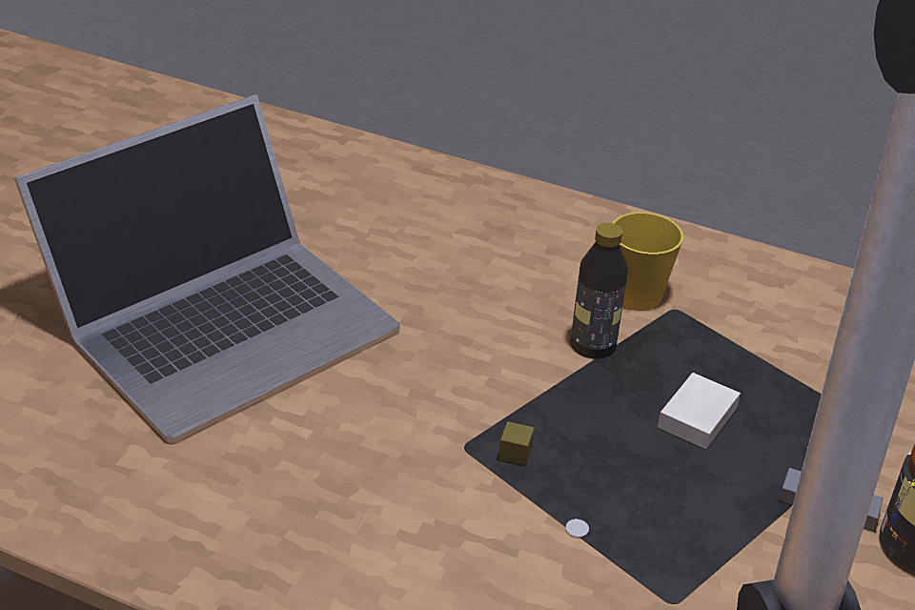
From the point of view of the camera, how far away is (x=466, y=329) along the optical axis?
160.7 centimetres

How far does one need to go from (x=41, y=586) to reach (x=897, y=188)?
1.58m

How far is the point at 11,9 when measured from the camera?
3583mm

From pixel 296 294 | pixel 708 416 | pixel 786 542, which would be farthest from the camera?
pixel 296 294

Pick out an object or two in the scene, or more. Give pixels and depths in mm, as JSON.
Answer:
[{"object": "cup", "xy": [648, 266], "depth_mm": 1596}, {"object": "laptop", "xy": [193, 270], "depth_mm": 1624}]

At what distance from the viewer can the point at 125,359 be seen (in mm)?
1515

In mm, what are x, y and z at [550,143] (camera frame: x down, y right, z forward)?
(-387, 222, 3155)

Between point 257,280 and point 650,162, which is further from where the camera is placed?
point 650,162

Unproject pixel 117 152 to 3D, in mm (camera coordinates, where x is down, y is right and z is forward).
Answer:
(-180, -399, 1547)

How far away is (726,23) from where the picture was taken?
3.71 m

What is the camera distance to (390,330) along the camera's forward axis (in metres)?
1.58

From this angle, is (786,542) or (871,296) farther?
(786,542)

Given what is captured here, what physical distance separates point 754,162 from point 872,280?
2.26m

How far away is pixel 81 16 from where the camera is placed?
356.6 cm

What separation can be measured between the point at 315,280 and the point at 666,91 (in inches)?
76.60

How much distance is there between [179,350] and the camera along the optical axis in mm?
1533

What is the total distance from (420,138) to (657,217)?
1.56m

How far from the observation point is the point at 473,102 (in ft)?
10.81
